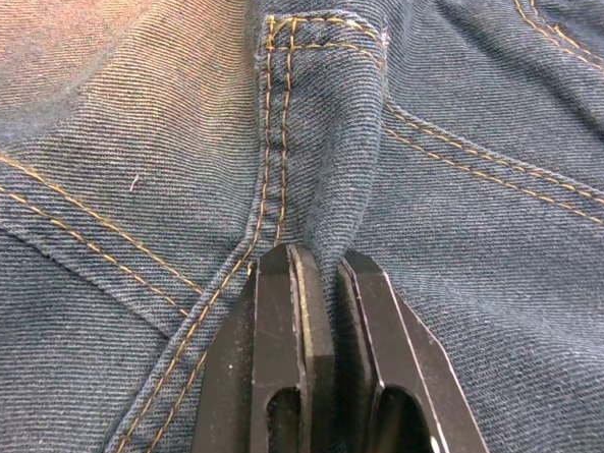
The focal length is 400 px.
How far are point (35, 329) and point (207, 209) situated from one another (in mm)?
45

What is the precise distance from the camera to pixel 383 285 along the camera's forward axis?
0.074 meters

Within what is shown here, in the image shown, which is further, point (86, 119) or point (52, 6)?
point (52, 6)

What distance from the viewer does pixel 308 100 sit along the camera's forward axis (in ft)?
0.333

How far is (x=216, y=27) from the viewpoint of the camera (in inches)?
4.90

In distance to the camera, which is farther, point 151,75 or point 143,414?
point 151,75

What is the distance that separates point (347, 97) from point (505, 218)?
2.02 inches

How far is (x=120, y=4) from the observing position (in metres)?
0.135

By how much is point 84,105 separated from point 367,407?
95mm

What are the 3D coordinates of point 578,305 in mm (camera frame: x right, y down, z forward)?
(67, 19, 98)

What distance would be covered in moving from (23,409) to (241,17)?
0.118 m

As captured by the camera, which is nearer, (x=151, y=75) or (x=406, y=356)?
(x=406, y=356)

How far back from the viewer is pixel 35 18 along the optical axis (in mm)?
136

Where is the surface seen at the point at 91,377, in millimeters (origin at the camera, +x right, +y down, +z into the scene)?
(-44, 32, 83)

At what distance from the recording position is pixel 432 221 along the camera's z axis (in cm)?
10.4

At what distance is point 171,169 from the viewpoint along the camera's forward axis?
10.0 cm

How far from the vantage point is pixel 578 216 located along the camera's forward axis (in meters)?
0.106

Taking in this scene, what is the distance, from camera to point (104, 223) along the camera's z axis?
0.303ft

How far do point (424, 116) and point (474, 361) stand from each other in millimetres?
67

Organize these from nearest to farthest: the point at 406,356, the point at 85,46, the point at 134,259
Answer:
the point at 406,356 < the point at 134,259 < the point at 85,46

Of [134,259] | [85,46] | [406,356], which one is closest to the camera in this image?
[406,356]

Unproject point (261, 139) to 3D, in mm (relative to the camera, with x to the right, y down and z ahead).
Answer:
(-11, -23, 106)

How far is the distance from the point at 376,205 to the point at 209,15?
3.16 inches
